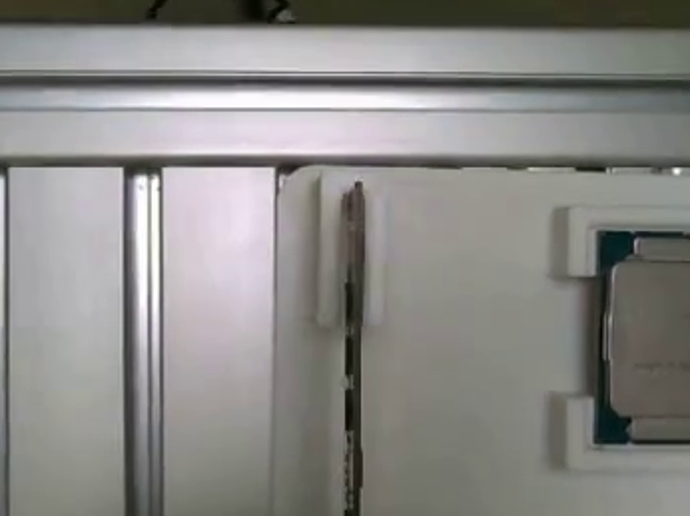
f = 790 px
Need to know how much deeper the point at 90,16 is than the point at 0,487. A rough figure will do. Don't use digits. eighty-four centimetres
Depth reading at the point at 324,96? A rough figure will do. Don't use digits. twenty-one centimetres
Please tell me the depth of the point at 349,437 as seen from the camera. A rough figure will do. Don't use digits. nineteen centimetres
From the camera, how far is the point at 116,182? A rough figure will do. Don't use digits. twenty centimetres
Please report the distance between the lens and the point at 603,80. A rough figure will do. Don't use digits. twenty-two centimetres
